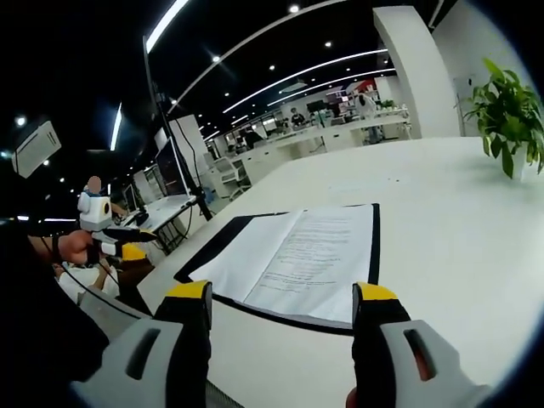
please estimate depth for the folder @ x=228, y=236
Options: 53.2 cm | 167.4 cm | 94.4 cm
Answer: 53.2 cm
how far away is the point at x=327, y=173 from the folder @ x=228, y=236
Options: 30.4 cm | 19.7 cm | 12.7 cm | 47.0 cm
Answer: 47.0 cm
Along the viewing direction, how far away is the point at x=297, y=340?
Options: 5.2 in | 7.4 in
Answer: 7.4 in
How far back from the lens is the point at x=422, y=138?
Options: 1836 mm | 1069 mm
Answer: 1836 mm
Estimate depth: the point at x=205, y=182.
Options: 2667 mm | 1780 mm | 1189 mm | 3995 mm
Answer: 3995 mm
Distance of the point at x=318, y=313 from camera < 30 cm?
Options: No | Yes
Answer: Yes
